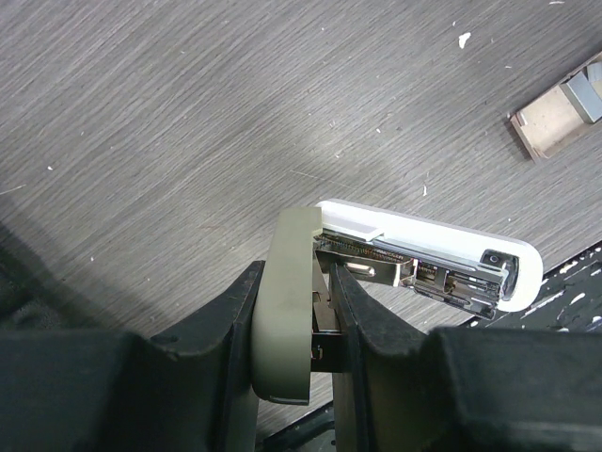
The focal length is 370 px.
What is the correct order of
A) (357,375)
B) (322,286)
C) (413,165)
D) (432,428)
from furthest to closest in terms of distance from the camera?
(413,165) > (322,286) > (357,375) > (432,428)

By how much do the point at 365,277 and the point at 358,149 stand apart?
14.4cm

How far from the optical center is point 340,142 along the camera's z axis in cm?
26.8

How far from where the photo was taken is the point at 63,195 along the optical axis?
0.273 meters

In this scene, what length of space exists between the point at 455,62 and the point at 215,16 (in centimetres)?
16.7

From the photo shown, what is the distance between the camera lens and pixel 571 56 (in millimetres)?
256

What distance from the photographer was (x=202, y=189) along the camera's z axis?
0.899 ft

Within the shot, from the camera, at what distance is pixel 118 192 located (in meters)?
0.273

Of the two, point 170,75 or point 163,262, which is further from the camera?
point 163,262

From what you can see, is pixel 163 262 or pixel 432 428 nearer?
pixel 432 428

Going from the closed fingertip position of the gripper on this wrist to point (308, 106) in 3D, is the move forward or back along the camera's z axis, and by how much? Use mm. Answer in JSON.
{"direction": "forward", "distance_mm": 111}

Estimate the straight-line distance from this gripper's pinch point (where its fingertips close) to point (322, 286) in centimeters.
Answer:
2.2

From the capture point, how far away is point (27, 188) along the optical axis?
0.888 feet

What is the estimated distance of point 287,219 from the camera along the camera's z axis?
0.157m

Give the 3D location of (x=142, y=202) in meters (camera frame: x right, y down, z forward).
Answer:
(-0.119, -0.018, 0.276)

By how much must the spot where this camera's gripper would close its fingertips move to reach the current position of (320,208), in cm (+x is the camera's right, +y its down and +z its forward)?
(1.1, -2.6, 1.9)

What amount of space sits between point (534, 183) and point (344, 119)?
15.3cm

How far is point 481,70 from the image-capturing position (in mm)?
257

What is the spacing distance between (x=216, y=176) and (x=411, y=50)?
16.3cm

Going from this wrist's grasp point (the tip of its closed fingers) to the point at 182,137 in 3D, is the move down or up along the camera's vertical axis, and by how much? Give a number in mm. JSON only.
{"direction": "up", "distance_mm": 82}

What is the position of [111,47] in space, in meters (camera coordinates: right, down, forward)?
(-0.129, -0.122, 0.248)

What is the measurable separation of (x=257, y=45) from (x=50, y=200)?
0.190 meters

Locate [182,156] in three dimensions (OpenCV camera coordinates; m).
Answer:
(-0.086, -0.051, 0.268)

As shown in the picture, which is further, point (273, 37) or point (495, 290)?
point (273, 37)

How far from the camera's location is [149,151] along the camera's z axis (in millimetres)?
266

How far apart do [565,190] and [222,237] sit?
0.870ft

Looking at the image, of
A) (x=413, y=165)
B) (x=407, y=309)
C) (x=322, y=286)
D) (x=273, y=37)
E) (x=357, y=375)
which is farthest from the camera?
(x=407, y=309)
